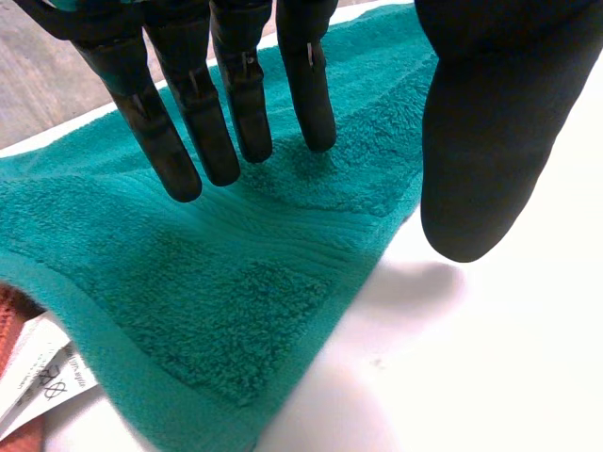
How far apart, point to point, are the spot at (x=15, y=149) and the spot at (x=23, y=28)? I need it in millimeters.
160mm
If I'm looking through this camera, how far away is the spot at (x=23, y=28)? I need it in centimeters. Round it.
49cm
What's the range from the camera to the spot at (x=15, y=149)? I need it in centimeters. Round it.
48cm
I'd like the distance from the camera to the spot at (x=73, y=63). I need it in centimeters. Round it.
53cm
